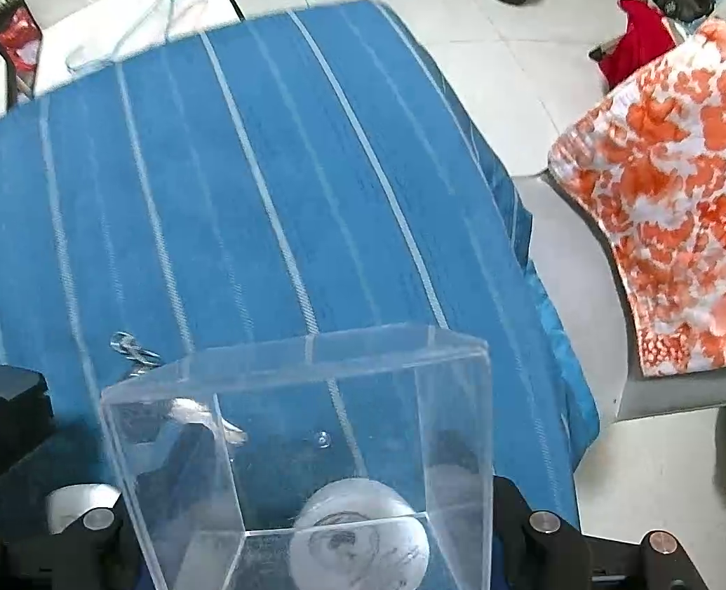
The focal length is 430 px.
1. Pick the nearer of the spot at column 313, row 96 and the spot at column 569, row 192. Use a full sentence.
Of the spot at column 569, row 192 and the spot at column 313, row 96, the one nearer the lens is the spot at column 313, row 96.
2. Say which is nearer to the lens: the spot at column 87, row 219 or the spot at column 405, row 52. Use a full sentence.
Between the spot at column 87, row 219 and the spot at column 405, row 52, the lens is nearest to the spot at column 87, row 219.
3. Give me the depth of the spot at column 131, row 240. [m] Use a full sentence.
The range from the camera to the spot at column 131, row 240 is 0.231 m.
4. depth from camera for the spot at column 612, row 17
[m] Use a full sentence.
From the viewpoint of this photo, the spot at column 612, row 17 is 1.353 m away.
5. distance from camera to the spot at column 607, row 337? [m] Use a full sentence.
Seen from the camera, the spot at column 607, row 337 lies at a depth of 0.563 m.
